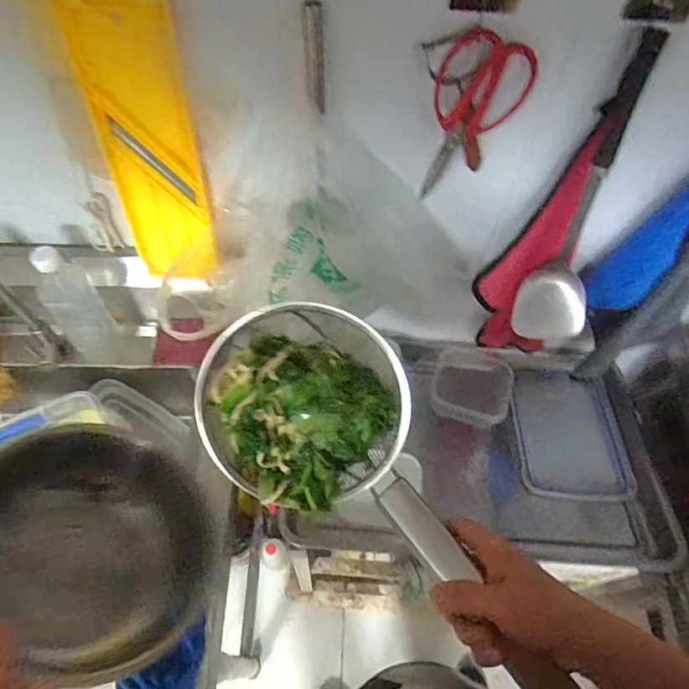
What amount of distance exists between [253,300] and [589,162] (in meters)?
0.435

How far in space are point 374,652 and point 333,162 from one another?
1.244 m

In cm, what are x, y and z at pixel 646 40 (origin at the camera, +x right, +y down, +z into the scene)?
(27.3, -27.5, 45.8)

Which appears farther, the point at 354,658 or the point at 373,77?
the point at 354,658

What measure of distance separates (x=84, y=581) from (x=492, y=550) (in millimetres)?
415

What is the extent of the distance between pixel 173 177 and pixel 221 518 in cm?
43.5

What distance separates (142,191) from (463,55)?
1.292 feet

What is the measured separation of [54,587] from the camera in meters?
0.515

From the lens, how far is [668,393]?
0.902m

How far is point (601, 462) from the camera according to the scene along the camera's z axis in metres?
0.908

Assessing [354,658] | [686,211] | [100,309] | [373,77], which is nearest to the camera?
[373,77]

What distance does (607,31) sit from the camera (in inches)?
18.57

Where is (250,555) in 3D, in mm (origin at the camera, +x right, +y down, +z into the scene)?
(-232, 519, 1248)

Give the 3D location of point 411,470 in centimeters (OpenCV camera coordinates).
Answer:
(11.1, 21.0, 84.4)

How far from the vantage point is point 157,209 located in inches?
25.10

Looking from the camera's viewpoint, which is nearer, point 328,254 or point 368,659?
point 328,254

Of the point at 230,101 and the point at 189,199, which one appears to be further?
the point at 189,199

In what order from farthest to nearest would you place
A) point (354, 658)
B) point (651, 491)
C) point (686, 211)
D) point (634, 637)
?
point (354, 658)
point (651, 491)
point (686, 211)
point (634, 637)

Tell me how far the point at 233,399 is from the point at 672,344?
749 millimetres

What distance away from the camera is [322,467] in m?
0.506

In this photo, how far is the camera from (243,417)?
494 millimetres

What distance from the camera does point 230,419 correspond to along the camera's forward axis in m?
0.495

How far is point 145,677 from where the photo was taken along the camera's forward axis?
557mm
